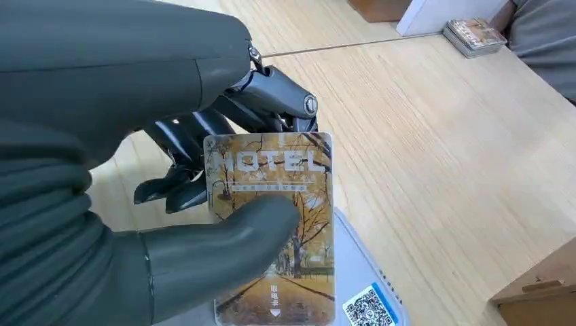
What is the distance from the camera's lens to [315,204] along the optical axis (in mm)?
116

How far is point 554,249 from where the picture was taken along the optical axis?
9.05 inches

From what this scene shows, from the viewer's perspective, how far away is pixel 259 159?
117mm

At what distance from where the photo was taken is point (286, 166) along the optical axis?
0.381 feet

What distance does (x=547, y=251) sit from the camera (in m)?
0.227
